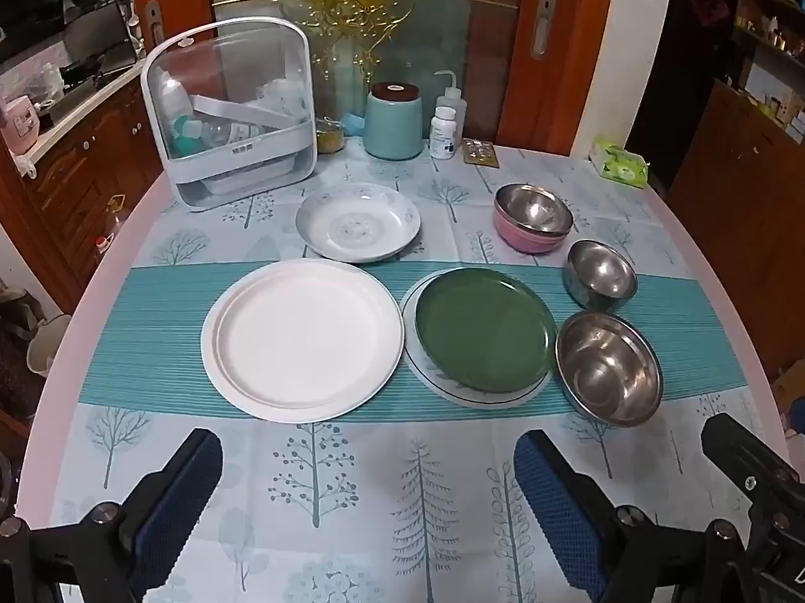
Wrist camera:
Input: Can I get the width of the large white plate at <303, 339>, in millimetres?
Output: Something like 230 mm.
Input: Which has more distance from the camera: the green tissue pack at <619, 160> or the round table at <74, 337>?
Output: The green tissue pack, I'd say.
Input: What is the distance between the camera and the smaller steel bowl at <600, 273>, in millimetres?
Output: Estimated at 466 mm.
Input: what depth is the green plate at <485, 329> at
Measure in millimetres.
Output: Roughly 445 mm from the viewpoint.
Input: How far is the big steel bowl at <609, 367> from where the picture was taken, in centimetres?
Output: Around 40.8 cm.
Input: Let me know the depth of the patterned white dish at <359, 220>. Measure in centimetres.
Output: About 56.4 cm from the camera.
